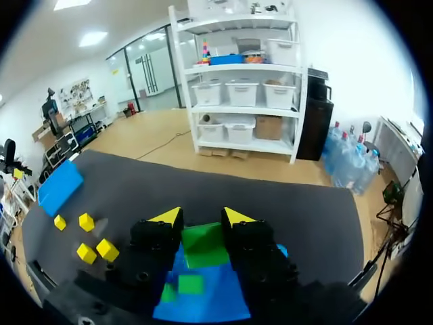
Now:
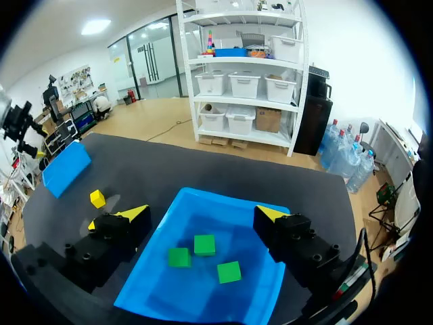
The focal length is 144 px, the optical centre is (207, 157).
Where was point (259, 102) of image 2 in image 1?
[258, 110]
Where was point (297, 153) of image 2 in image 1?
[300, 159]
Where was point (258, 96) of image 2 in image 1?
[257, 103]
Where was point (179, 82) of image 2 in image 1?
[178, 93]
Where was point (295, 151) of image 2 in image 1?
[298, 158]
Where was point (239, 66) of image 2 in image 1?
[236, 73]
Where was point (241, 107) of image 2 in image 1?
[240, 116]
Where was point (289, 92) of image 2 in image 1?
[288, 97]
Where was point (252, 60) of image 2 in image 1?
[249, 66]
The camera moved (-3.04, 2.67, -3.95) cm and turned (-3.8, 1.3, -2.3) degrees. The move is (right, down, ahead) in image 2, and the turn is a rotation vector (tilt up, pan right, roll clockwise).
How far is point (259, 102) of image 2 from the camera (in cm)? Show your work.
Same point in image 1: (258, 110)
Lens distortion: too large to triangulate
Depth by eye: about 117.5 cm
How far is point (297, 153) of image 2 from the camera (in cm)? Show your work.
Same point in image 1: (300, 159)
Lens distortion: too large to triangulate
Depth by eye: about 137.1 cm
